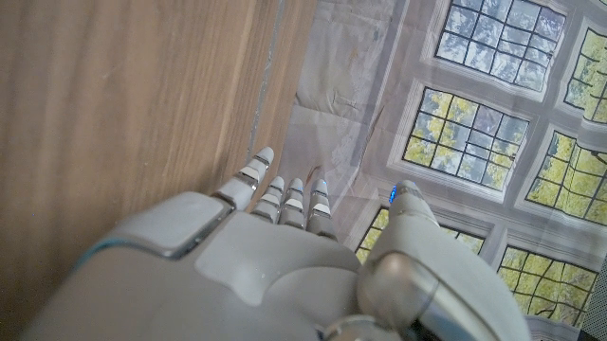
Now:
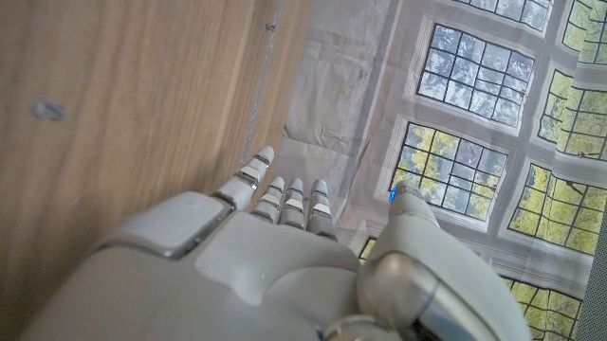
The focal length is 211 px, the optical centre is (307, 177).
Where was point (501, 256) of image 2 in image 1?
[517, 227]
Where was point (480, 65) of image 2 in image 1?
[505, 24]
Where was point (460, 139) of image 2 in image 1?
[479, 105]
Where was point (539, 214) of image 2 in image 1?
[559, 184]
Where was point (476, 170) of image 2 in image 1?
[495, 137]
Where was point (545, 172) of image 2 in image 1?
[569, 141]
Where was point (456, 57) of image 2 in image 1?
[480, 15]
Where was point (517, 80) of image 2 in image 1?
[545, 39]
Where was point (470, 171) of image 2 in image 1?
[488, 139]
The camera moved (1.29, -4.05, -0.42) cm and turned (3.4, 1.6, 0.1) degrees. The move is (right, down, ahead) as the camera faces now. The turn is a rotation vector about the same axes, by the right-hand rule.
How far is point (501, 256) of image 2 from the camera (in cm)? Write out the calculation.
In image 1: (517, 227)
Lens distortion: small, but non-square pixels can throw off triangulation
Depth by eye ≈ 54.5 cm
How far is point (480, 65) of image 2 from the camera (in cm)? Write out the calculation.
In image 1: (505, 24)
Lens distortion: small, but non-square pixels can throw off triangulation
Depth by eye ≈ 51.6 cm
